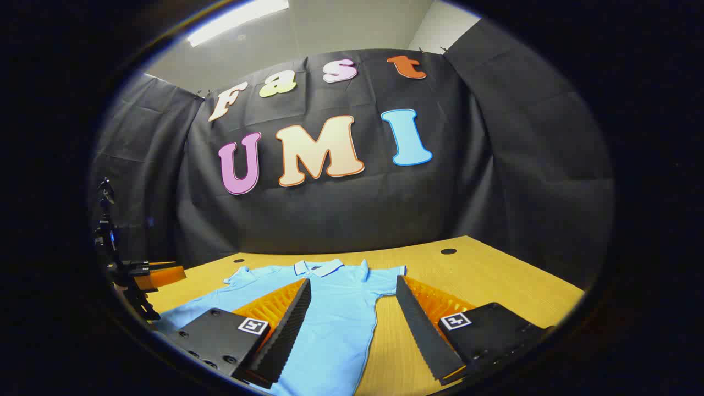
From this vantage point, how far off is the surface at (272, 163), in meters? Format: JSON
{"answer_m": 0.692}

Seen from the camera, which is farther off, the surface at (424, 194) or the surface at (446, 255)? Format: JSON
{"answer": "surface at (424, 194)"}

Tell me the distance from the camera to the surface at (372, 136). Give it in meters. Format: JSON
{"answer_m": 0.666}

Depth reading at the surface at (381, 199), in meters? Format: JSON
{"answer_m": 0.664}

